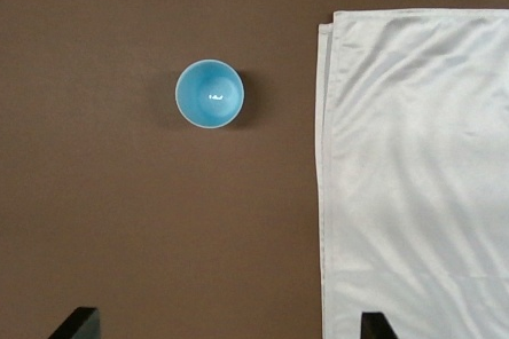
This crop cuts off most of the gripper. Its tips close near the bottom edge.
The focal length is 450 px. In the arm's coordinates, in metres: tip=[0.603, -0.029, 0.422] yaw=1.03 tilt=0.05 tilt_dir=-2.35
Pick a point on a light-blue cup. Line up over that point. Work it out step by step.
Light-blue cup: at (208, 93)
Where the gripper would land: (266, 186)
Error right in the image ~ -0.074 m
Error up in the image ~ 0.123 m
Image right, in the arm's axes = (cos(yaw), sin(yaw)) = (cos(1.03), sin(1.03)) = (0.515, 0.857)
Image up, in the arm's axes = (-sin(yaw), cos(yaw)) = (-0.857, 0.515)
Move = error right * image right + error up * image up = -0.074 * (0.515, 0.857) + 0.123 * (-0.857, 0.515) = (-0.144, 0.000) m
Target = tip + move = (0.603, -0.029) + (-0.144, 0.000) = (0.459, -0.029) m
Length of the move = sqrt((-0.144)**2 + 0.000**2) = 0.144 m
Lined up to begin with (within 0.02 m)? 0.144 >= 0.02, so no
